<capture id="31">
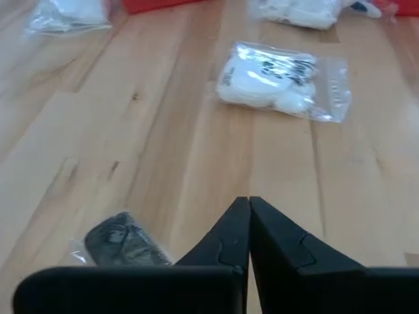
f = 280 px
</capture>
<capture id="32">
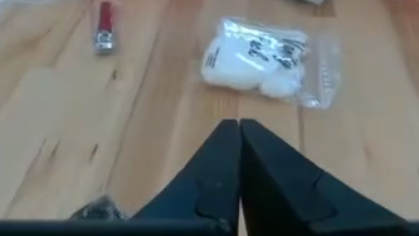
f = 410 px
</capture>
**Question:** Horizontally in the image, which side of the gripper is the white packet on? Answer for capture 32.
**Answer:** right

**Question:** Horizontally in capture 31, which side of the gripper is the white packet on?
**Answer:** right

